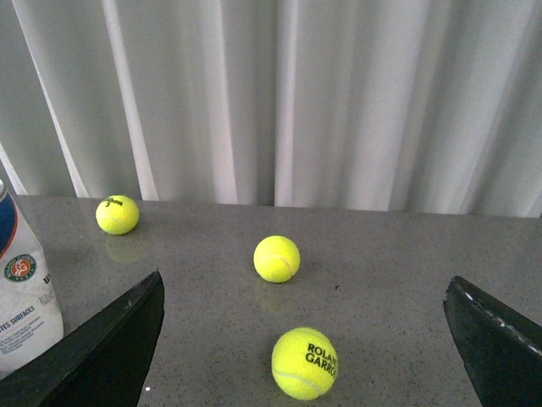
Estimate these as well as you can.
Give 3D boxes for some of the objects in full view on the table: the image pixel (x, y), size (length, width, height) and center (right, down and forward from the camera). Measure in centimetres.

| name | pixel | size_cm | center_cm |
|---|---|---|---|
| yellow tennis ball | [305, 363] | [5.8, 5.6, 6.5] | [3.2, 17.0, 33.6] |

